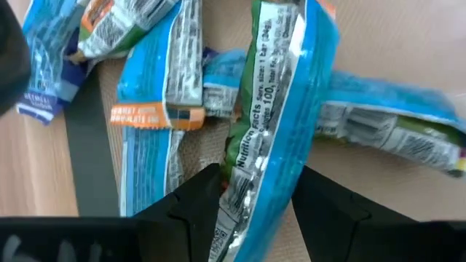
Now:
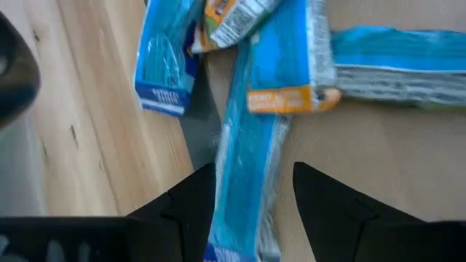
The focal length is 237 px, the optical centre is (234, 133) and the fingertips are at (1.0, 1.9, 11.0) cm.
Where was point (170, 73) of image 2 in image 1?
[41, 77]
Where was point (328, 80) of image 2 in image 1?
[190, 99]
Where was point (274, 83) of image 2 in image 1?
[135, 97]
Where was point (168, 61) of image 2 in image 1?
[41, 65]
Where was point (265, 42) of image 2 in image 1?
[135, 57]
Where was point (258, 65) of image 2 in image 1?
[123, 78]
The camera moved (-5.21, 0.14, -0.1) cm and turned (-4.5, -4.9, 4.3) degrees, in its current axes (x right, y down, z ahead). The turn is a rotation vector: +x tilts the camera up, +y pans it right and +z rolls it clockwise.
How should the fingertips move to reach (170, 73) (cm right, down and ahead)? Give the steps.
Match in image 1: (41, 77)
Lens distortion: small
Corrected for the turn = (41, 77) rotated by (4.5, 4.9, -4.3) degrees = (65, 75)
Shift in x = 65 − 170 = -105 px
Pixels from centre = 65 − 234 = -169 px
Depth = (focal length × move right − pixels from centre × move ahead) / shift = (237 × (-5.21) − (-169) × (-0.1)) / (-105) = (-1234.77 − 16.9) / (-105) = -1251.67 / (-105) = 11.9 cm
Right of the camera = (x − centre x) × depth / focal length = (170 − 234) × 11.9 / 237 = -3.2 cm
Down from the camera = (y − centre y) × depth / focal length = (73 − 133) × 11.9 / 237 = -3.0 cm
From the fingertips = (right, down, depth) − fingertips = (-3.2, -3.0, 11.9) − (1.0, 1.9, 11.0) = (-4.2, -4.9, 0.9) cm
Between the fingers? no
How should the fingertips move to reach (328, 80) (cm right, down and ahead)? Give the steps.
Match in image 1: (190, 99)
Lens distortion: small
Corrected for the turn = (190, 99) rotated by (4.5, 4.9, -4.3) degrees = (207, 83)
Shift in x = 207 − 328 = -121 px
Pixels from centre = 207 − 234 = -27 px
Depth = (focal length × move right − pixels from centre × move ahead) / shift = (237 × (-5.21) − (-27) × (-0.1)) / (-121) = (-1234.77 − 2.7) / (-121) = -1237.47 / (-121) = 10.2 cm
Right of the camera = (x − centre x) × depth / focal length = (328 − 234) × 10.2 / 237 = 4.0 cm
Down from the camera = (y − centre y) × depth / focal length = (80 − 133) × 10.2 / 237 = -2.3 cm
From the fingertips = (right, down, depth) − fingertips = (4.0, -2.3, 10.2) − (1.0, 1.9, 11.0) = (3.0, -4.2, -0.8) cm
Between the fingers? no
